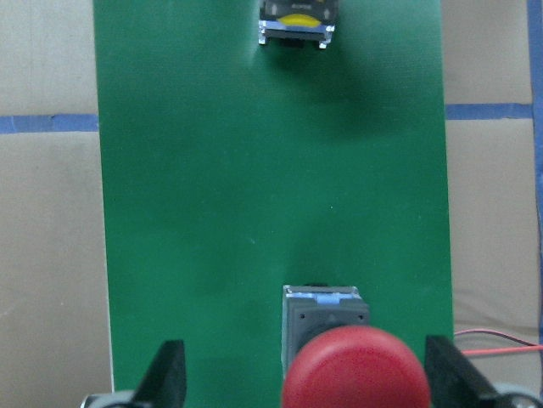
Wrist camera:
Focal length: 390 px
- Please report the distance between the fingertips and the red button at [353, 365]. Use inches. Leave out the unit.
= 1.8
